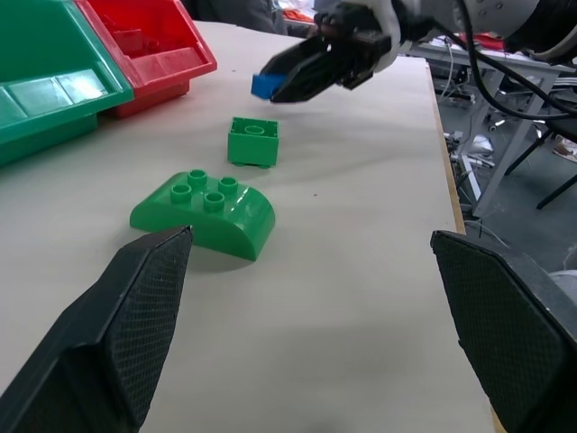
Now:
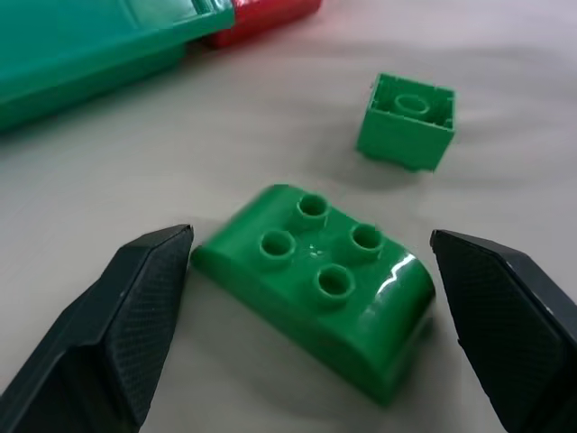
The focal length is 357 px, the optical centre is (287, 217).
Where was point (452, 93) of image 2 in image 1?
[276, 122]
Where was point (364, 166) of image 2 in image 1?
[236, 170]
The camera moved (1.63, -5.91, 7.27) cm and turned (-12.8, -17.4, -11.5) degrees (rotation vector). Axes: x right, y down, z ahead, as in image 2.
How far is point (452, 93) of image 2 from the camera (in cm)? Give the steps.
Same point in image 1: (276, 122)
Lens distortion: small
With the camera's turn undone = (276, 122) rotated by (12.8, 17.4, 11.5) degrees = (422, 34)
Shift in y = 34 − 93 = -59 px
Pixels from centre = 34 − 217 = -183 px
Depth = (focal length × move down − pixels from centre × move ahead) / shift = (357 × (-5.91) − (-183) × 7.27) / (-59) = (-2109.87 − (-1330.41)) / (-59) = -779.46 / (-59) = 13.2 cm
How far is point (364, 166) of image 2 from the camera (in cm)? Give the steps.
Same point in image 1: (236, 170)
Lens distortion: small
With the camera's turn undone = (236, 170) rotated by (12.8, 17.4, 11.5) degrees = (365, 85)
Shift in y = 85 − 166 = -81 px
Pixels from centre = 85 − 217 = -132 px
Depth = (focal length × move down − pixels from centre × move ahead) / shift = (357 × (-5.91) − (-132) × 7.27) / (-81) = (-2109.87 − (-959.64)) / (-81) = -1150.23 / (-81) = 14.2 cm
